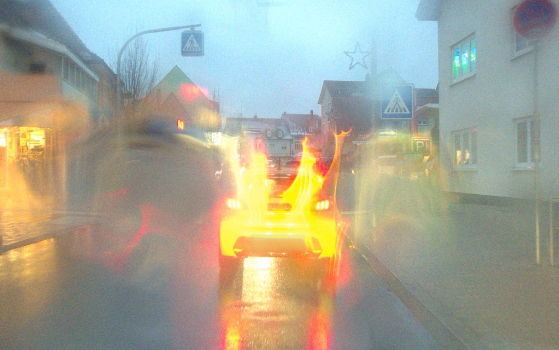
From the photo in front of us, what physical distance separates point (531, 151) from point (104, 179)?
24.9 m

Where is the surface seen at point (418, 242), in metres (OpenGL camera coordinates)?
(2.63, -1.21, -10.80)

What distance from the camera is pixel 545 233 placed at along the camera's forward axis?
37.9 feet

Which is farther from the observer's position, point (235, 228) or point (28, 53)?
point (28, 53)

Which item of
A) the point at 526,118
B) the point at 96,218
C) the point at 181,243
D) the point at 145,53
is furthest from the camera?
the point at 145,53

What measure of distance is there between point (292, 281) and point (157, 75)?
719 inches

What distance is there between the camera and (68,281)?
7.63 m

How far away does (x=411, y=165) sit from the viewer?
2432 centimetres

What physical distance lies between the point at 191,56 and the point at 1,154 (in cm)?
1072

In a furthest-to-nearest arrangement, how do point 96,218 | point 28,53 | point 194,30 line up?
point 28,53 → point 194,30 → point 96,218

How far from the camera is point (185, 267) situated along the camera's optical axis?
8.35m

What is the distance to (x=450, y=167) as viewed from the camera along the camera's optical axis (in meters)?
19.6

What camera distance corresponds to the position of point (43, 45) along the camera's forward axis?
25.4 metres

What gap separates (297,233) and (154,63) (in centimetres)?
1379

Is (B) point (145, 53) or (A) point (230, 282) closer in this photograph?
(A) point (230, 282)

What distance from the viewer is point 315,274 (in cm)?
760

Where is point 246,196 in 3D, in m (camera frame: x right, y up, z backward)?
(-0.45, -0.28, -7.70)

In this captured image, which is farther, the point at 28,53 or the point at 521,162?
the point at 28,53

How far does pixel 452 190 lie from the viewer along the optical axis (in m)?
19.5

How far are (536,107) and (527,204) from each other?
230 centimetres

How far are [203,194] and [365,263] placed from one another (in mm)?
28900

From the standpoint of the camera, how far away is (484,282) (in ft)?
23.6

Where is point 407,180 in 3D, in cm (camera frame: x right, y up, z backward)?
(549, -23, -2433)
